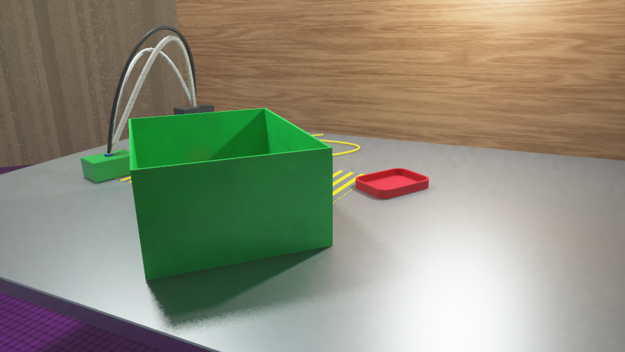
<question>Please estimate how far the tray near (391,181) lies from pixel (283,229).</question>
<answer>The distance from the tray near (391,181) to pixel (283,229) is 41.8 centimeters.</answer>
<question>Checking: how far is the tray near (391,181) from my camera right now?</question>
<answer>The depth of the tray near (391,181) is 109.6 centimeters.</answer>
<question>Let me know the depth of pixel (273,149).</question>
<answer>The camera depth at pixel (273,149) is 106.3 centimeters.</answer>
<question>Quick sanity check: pixel (234,153) more than 51 centimeters out from the camera? Return a boolean.</question>
<answer>True</answer>
